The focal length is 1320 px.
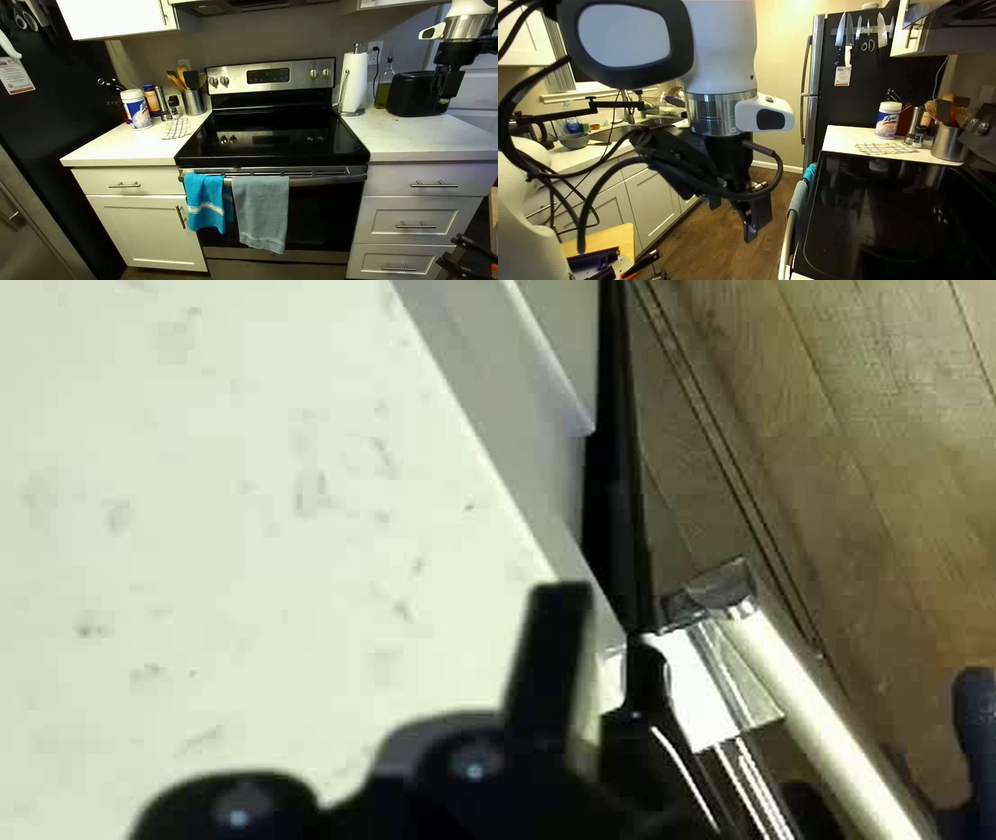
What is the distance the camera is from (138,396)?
14.72 inches

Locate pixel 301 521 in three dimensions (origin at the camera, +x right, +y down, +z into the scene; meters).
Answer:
(-0.054, -0.011, 0.386)

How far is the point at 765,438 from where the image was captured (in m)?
1.308

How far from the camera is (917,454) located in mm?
1303

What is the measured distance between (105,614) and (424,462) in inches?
4.07

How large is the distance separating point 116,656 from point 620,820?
32.4cm

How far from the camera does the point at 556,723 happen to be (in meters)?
0.127

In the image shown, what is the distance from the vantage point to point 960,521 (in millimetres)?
1331

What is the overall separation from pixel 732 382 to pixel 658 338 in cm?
8.6

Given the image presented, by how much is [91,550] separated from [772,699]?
22.5 cm

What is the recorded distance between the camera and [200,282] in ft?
1.179

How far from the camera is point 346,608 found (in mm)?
397

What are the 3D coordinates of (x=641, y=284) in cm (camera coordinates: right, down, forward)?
(13.8, -26.4, 124.8)

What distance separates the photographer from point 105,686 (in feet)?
1.357

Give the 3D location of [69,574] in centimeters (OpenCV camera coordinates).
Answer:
(-11.9, 0.4, 39.8)

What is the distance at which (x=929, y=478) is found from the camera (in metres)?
1.312

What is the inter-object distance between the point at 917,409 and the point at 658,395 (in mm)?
263
